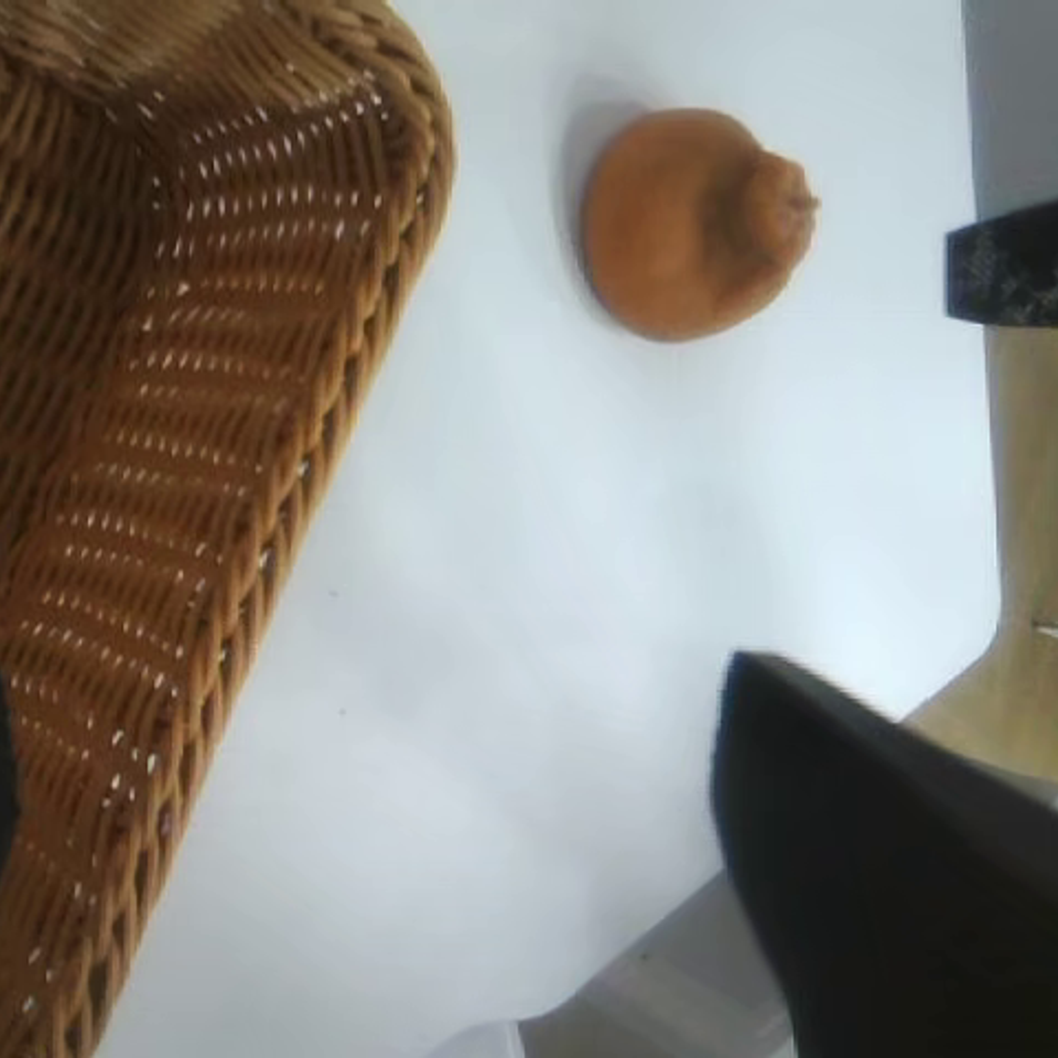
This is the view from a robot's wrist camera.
Query: How much is the width of the orange?
Result: About 82 mm.
Query: Please tell me the depth of the orange as seen from the camera.
Result: It's roughly 400 mm from the lens.
